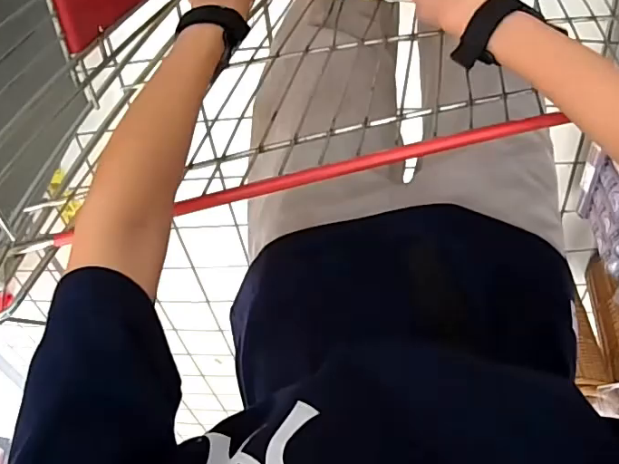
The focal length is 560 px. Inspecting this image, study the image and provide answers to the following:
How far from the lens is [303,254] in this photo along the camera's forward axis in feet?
1.78

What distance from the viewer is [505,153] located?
553 mm

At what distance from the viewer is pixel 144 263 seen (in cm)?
32.9

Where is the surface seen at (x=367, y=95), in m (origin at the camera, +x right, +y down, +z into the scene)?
(0.088, -0.214, 0.857)

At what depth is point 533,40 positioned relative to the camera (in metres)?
0.36

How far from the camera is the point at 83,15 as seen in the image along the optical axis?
0.47 meters

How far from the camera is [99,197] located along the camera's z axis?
32.8cm

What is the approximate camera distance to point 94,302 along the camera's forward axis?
295 millimetres

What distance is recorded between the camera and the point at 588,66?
1.093ft

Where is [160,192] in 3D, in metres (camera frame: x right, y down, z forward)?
(-0.097, -0.025, 0.353)

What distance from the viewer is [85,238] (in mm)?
316
